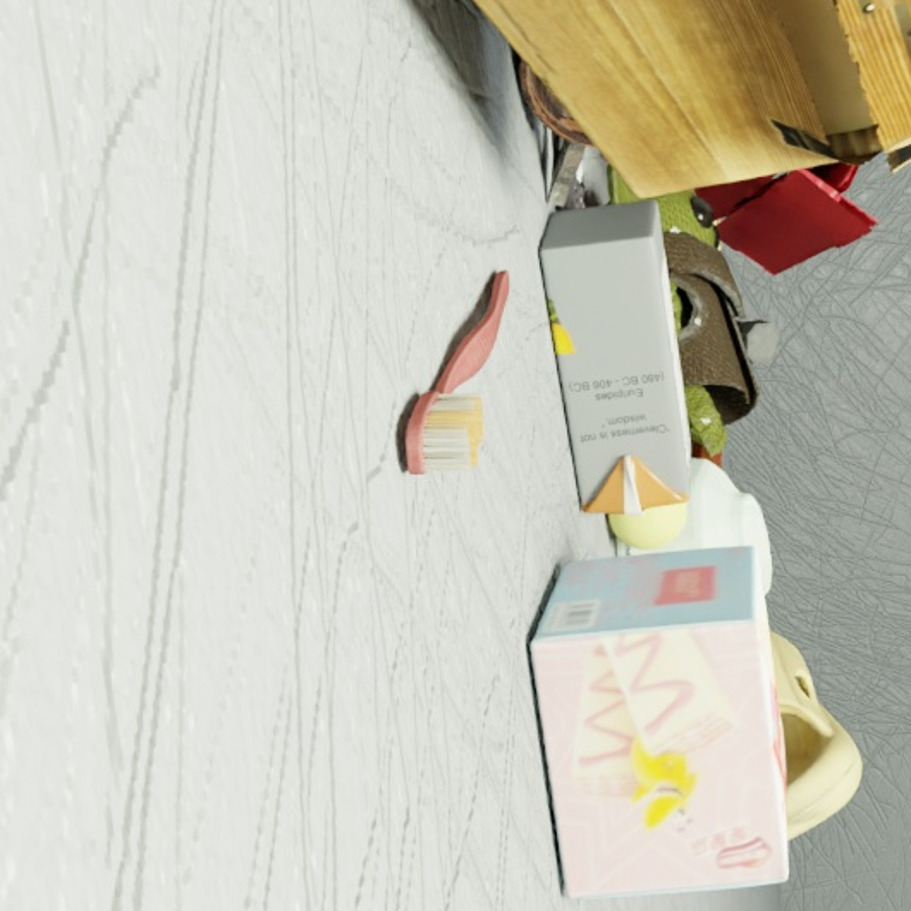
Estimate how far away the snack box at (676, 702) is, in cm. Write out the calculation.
Opposite edges: (658, 553), (658, 894)
Physical size ≈ 12.2 cm
Size in pixels = 894 - 553 = 341 px
Focal length ≈ 1580 px
Depth = focal length · physical size / size in pixels = 1580 · 12.2 / 341 = 56.5 cm
